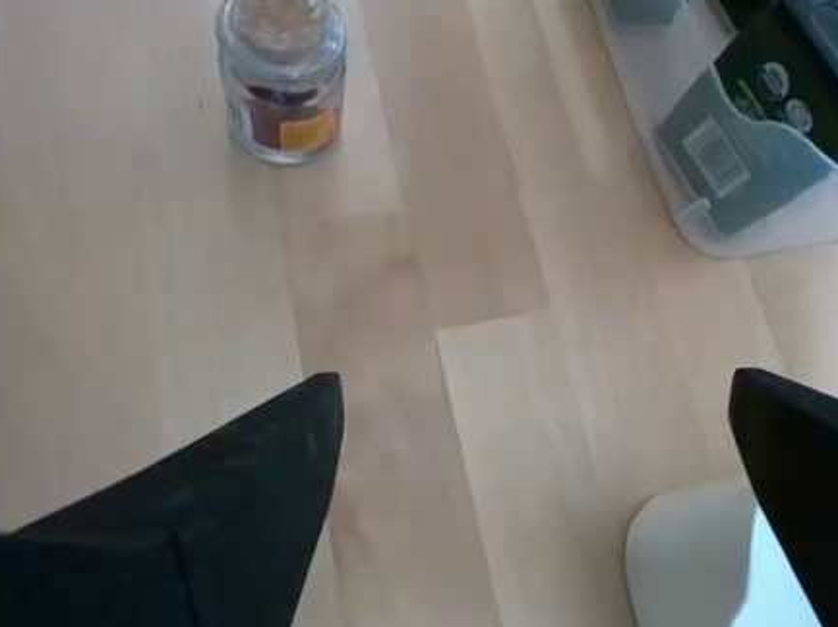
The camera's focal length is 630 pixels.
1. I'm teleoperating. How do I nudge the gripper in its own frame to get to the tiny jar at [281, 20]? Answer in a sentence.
Move the gripper 6.8 centimeters left, 6.9 centimeters up and 10.9 centimeters forward.
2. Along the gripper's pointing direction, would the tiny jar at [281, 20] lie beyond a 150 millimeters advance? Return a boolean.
false
